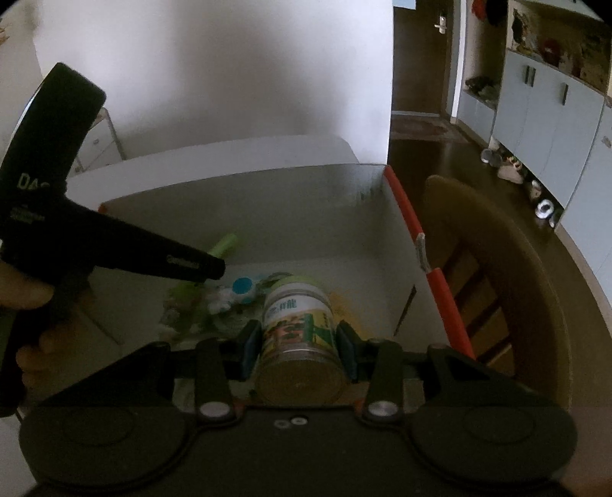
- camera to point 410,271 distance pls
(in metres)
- 0.187 metres
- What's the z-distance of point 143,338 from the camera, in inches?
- 9.7 inches
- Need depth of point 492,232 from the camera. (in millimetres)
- 281 millimetres
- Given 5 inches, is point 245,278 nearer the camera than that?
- no
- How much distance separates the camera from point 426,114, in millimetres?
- 2364 millimetres
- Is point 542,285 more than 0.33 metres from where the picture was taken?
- no
